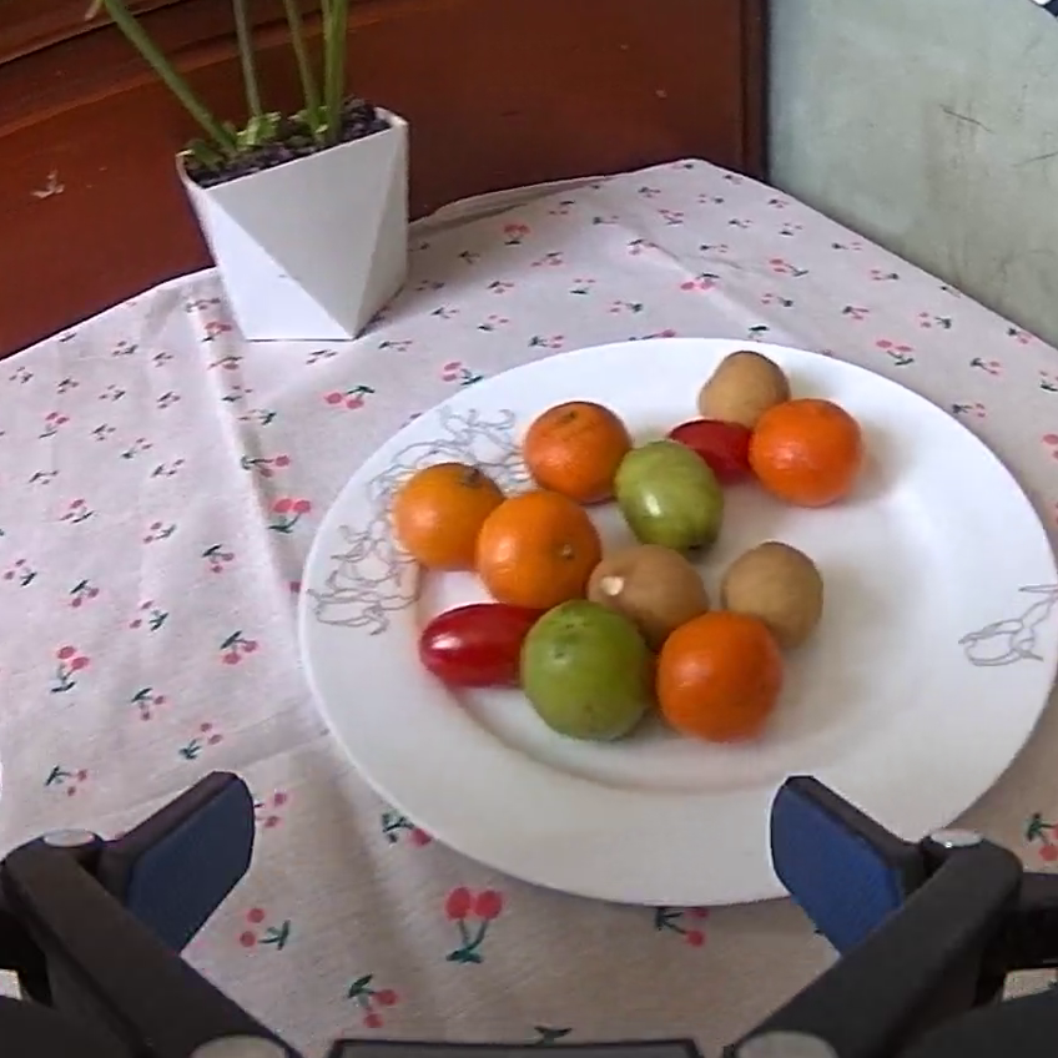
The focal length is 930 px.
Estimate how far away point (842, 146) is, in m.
0.44
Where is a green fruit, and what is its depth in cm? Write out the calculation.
Location: (589, 668)
Endpoints: (586, 601), (586, 739)
Apparent size = 739 − 601 = 138 px
Physical size ≈ 3.1 cm
Depth = focal length × physical size / apparent size = 930 × 3.1 / 138 = 20.9 cm
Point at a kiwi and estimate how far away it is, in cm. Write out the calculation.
Location: (770, 583)
Endpoints: (734, 561), (819, 617)
Apparent size = √((819 − 734)² + (617 − 561)²) = 102 px
Physical size ≈ 2.5 cm
Depth = focal length × physical size / apparent size = 930 × 2.5 / 102 = 22.8 cm
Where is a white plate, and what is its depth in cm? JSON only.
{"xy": [915, 690], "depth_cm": 20.9}
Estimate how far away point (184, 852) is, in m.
0.10
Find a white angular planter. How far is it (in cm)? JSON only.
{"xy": [306, 240], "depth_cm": 34.9}
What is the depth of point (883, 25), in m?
0.37
